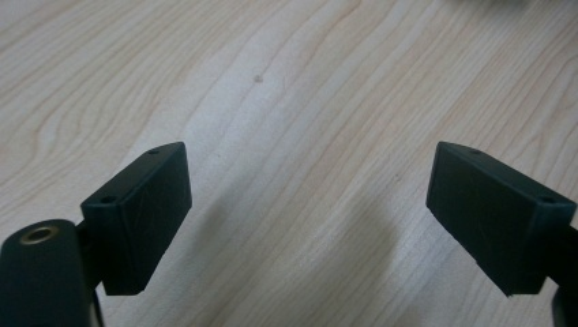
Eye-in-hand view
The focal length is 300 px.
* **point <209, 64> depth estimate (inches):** 5.4
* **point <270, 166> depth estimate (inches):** 4.7
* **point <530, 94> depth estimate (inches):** 5.6
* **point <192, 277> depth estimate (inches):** 4.1
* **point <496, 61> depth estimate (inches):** 5.9
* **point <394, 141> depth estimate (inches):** 5.0
